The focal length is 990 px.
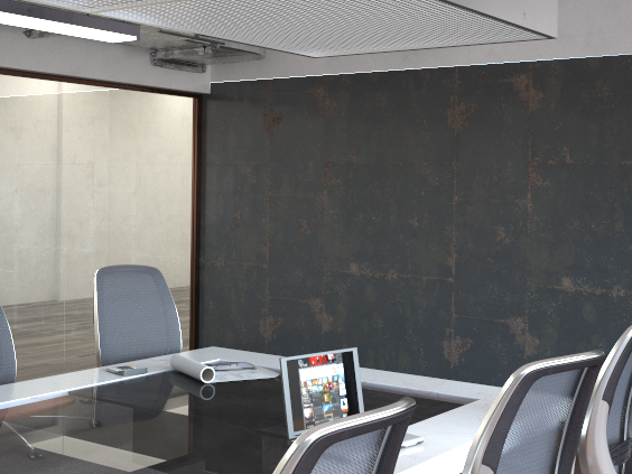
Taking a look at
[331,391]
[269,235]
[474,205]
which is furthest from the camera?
[269,235]

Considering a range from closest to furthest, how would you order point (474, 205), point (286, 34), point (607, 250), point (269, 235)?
point (286, 34)
point (607, 250)
point (474, 205)
point (269, 235)

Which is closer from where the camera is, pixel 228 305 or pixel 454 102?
pixel 454 102

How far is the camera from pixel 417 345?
7953mm

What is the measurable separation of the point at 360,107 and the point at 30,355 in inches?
130

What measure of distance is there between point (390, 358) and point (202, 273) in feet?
6.83

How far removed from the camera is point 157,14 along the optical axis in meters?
4.17

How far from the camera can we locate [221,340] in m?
9.10

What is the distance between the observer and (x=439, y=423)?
3600 millimetres

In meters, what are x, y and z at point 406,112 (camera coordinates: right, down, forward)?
(0.72, -0.99, 7.94)

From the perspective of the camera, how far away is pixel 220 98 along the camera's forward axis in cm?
902

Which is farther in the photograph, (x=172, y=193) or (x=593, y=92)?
(x=172, y=193)

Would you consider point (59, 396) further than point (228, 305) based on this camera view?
No

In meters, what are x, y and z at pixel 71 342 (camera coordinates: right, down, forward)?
(-1.98, 0.85, 7.99)

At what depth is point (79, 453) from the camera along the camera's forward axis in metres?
3.09

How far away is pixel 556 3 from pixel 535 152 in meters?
2.80

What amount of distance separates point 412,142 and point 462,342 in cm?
160

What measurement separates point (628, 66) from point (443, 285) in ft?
6.98

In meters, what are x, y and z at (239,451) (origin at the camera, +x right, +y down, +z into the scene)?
(-0.24, 0.67, 3.16)

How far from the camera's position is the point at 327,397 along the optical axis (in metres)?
3.36

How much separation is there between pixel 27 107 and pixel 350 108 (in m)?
2.60

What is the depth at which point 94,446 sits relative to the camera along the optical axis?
3.17 meters

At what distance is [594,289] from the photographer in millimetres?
7141
